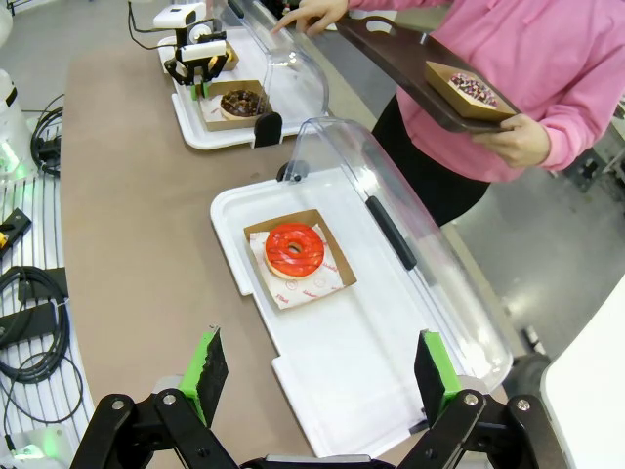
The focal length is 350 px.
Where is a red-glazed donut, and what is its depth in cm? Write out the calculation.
Pixel: (294, 246)
Endpoints: (265, 251), (323, 251)
Apparent size = 323 - 265 = 58 px
Actual size: about 8.8 cm
Distance from the camera = focal length * actual size / apparent size = 350 * 8.8 / 58 = 53.1 cm
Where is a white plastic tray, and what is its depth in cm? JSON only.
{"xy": [346, 346], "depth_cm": 49.4}
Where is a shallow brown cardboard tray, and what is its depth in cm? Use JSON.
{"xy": [311, 217], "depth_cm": 57.3}
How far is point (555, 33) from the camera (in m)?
0.443
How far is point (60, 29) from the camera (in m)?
2.072
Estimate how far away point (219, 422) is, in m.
0.406
